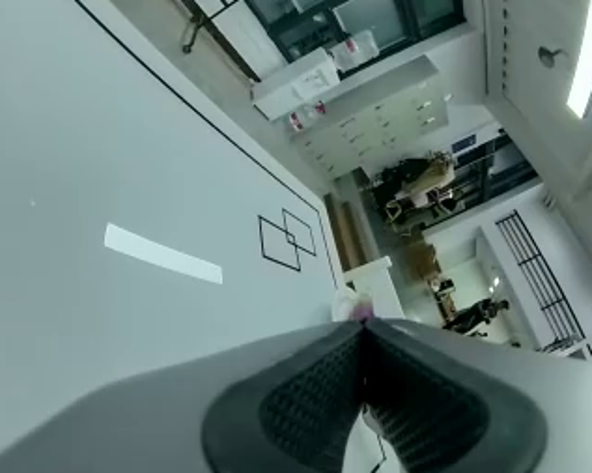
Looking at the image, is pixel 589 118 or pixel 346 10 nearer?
pixel 589 118

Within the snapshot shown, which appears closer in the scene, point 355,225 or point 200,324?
point 200,324

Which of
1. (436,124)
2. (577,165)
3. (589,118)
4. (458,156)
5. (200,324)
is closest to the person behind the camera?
(200,324)

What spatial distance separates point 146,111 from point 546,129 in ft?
12.68

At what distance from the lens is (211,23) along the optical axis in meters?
2.17

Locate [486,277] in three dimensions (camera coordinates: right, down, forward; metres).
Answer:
(3.762, 0.967, 4.918)

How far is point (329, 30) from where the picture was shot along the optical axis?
8.339ft

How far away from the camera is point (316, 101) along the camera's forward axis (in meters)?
2.82

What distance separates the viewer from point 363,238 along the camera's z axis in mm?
3410

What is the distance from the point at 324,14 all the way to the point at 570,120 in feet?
9.35

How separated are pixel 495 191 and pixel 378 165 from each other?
99.78 inches

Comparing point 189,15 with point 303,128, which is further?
point 303,128

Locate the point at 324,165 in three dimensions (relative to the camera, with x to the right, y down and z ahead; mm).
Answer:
(332, -875, 3406)

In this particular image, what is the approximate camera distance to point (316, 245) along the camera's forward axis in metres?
0.56

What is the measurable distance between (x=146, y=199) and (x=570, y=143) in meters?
3.60

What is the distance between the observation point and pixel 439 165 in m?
3.77

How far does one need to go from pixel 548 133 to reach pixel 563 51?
1.43 metres

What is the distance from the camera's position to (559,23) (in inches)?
50.96

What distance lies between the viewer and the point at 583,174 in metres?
1.82

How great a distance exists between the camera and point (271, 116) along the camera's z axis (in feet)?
8.81

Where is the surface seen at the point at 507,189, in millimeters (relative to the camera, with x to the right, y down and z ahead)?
(3920, -765, 4302)

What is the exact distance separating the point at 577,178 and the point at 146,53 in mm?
3455

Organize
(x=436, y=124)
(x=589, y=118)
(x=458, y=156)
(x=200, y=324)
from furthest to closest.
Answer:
(x=458, y=156) > (x=436, y=124) > (x=589, y=118) > (x=200, y=324)
